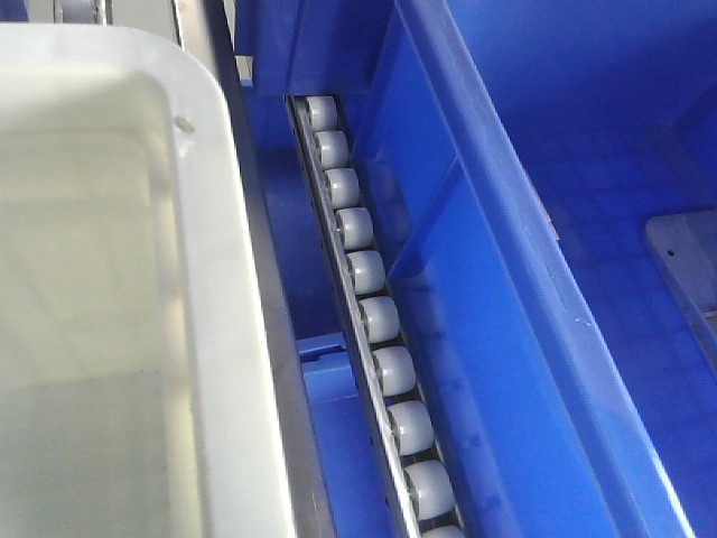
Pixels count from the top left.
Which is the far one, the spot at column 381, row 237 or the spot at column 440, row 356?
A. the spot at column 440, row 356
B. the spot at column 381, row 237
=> B
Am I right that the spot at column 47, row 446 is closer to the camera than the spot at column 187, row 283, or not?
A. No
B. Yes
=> A
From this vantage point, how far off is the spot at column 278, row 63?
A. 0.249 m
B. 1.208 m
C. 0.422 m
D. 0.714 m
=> C
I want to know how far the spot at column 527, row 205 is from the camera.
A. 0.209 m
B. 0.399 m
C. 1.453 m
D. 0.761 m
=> A
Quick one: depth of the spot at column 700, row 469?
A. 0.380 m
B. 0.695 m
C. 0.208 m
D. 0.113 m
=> A
